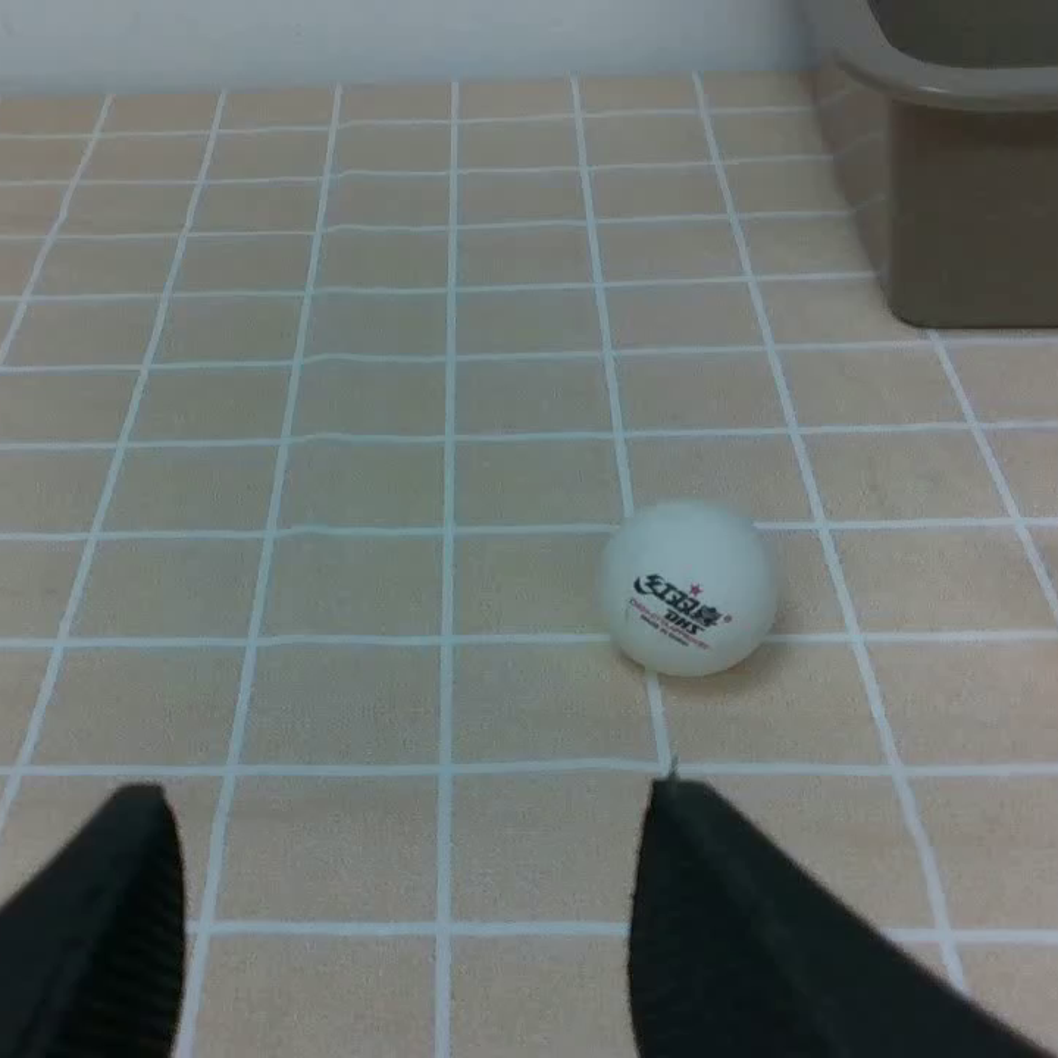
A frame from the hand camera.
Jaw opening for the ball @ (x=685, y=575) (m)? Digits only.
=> 0.038
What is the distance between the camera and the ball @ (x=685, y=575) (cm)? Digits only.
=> 28.9
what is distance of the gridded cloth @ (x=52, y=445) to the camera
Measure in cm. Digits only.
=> 37.6
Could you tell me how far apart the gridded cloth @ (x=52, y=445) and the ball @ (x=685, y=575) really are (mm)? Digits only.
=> 185
